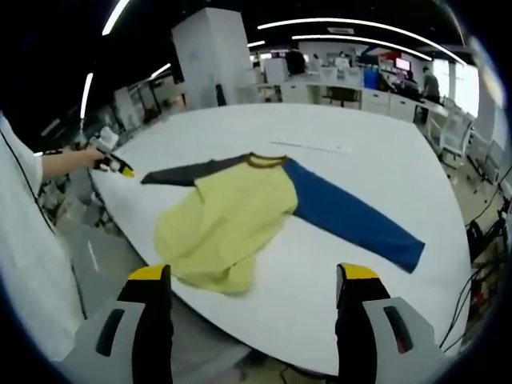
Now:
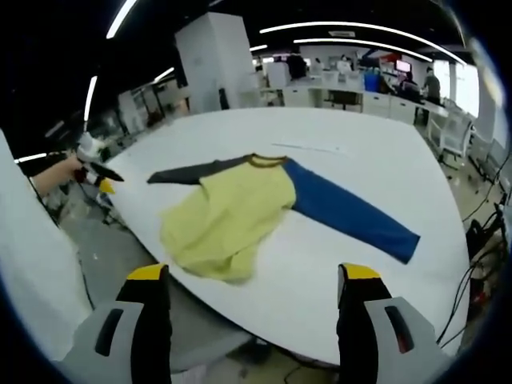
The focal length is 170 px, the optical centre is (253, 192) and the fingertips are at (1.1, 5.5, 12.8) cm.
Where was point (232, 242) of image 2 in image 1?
[229, 250]
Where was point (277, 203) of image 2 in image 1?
[277, 208]
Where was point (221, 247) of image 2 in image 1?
[217, 255]
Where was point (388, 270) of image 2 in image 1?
[392, 279]
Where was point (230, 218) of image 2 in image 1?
[227, 223]
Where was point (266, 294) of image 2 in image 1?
[265, 307]
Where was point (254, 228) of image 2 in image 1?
[252, 235]
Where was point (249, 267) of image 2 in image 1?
[248, 281]
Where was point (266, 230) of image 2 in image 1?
[266, 237]
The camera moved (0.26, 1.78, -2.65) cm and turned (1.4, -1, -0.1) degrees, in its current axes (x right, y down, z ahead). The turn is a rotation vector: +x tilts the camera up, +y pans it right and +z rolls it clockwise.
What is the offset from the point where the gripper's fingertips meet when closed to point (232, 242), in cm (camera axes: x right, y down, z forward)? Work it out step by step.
Match in image 1: (229, 250)
Lens distortion: too large to triangulate
Depth by eye: about 32.7 cm
Right of the camera: about -4.1 cm
Down from the camera: about 9.9 cm
From the fingertips = (right, down, depth) - fingertips = (-4.1, 9.9, 32.7) - (1.1, 5.5, 12.8) = (-5.2, 4.4, 19.9) cm
Is that point where the fingertips would close? no
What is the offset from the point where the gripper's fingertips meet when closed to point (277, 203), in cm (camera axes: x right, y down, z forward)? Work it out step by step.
Match in image 1: (277, 208)
Lens distortion: small
Without the rotation = (277, 208) rotated by (-1.4, 1, 0.1) degrees = (280, 212)
Disparity in y = 212 - 203 = 9 px, too small to triangulate
Depth by eye: about 38.4 cm
Right of the camera = (x - centre x) * depth / focal length = (277 - 253) * 38.4 / 170 = 5.4 cm
Down from the camera = (y - centre y) * depth / focal length = (203 - 192) * 38.4 / 170 = 2.5 cm
From the fingertips = (right, down, depth) - fingertips = (5.4, 2.5, 38.4) - (1.1, 5.5, 12.8) = (4.3, -3.0, 25.6) cm
Is that point where the fingertips would close? no
